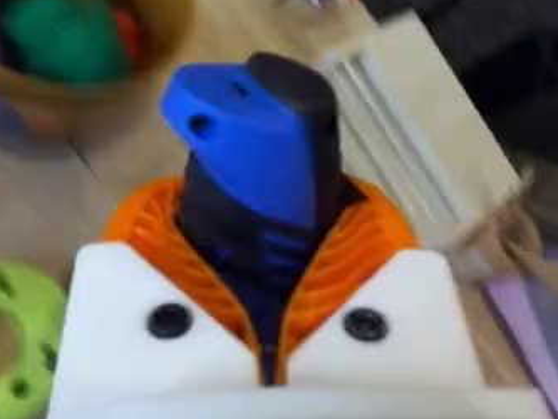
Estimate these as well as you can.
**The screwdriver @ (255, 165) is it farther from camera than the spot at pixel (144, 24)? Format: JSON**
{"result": false}

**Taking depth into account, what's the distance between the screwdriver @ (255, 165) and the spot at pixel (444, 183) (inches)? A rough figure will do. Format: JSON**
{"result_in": 15}

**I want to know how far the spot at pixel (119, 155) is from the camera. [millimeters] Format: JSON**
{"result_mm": 406}

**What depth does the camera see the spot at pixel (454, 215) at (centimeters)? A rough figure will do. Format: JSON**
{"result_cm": 50}

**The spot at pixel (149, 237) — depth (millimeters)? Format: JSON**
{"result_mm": 148}

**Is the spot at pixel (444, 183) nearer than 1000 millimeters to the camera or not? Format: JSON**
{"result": true}

